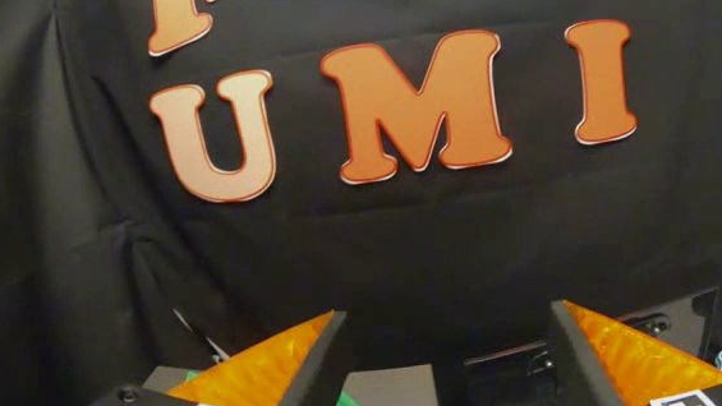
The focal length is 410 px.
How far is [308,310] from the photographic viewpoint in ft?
3.39

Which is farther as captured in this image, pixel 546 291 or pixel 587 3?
pixel 546 291

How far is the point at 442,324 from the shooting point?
99.5cm

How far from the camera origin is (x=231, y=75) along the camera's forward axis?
0.85 meters

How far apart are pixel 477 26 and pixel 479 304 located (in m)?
0.75

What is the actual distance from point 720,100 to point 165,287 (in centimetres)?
161.0

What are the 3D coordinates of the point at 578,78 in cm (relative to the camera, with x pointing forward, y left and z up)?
(78.6, -48.1, 31.1)

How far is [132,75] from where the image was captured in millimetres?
870

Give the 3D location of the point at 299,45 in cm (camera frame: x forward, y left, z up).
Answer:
(82.0, 14.5, 37.9)

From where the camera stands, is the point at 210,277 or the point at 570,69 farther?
the point at 210,277

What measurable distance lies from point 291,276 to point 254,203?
22.3cm

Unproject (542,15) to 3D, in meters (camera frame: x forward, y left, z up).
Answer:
(0.751, -0.389, 0.468)

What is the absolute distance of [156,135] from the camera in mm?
915

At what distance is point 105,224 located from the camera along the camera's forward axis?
0.90 metres

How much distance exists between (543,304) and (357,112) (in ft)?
2.30

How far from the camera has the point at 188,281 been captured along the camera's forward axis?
1.05 metres

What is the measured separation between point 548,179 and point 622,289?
0.42m

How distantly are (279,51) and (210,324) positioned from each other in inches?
33.68

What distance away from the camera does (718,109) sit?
741 millimetres

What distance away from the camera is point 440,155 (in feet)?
2.85
